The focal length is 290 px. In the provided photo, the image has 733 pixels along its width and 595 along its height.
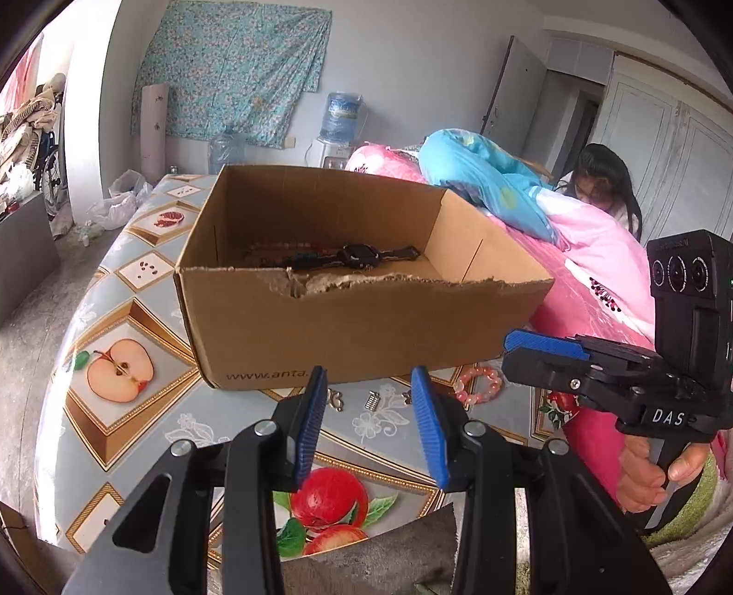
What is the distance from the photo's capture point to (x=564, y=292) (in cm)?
39.5

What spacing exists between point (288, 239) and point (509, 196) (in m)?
0.49

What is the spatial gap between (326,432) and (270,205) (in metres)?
0.26

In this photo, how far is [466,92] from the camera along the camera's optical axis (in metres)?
2.00

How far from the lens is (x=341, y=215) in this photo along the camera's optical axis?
35.4 centimetres

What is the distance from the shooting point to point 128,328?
0.19m

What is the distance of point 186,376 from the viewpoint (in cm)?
18.6

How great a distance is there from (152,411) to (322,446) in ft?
0.43

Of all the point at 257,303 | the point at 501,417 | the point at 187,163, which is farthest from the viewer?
the point at 187,163

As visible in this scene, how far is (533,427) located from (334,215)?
1.094ft

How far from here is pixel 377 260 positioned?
1.184ft

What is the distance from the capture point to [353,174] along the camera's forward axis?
32.4 cm

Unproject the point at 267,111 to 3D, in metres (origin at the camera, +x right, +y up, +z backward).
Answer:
(-0.706, 1.341, -1.625)

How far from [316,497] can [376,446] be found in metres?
0.06

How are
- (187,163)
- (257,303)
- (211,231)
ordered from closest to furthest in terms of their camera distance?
(257,303) → (211,231) → (187,163)

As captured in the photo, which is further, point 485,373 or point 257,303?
point 485,373

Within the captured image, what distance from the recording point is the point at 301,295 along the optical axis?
0.15m

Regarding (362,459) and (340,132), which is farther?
(340,132)

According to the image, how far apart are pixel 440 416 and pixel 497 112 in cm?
305.3

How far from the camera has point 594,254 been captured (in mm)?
490

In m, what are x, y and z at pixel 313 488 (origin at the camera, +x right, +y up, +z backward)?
(-0.034, -0.122, -0.150)

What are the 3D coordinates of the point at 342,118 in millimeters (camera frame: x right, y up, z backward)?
(-163, 1256, -1708)

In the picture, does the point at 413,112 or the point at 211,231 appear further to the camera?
the point at 413,112
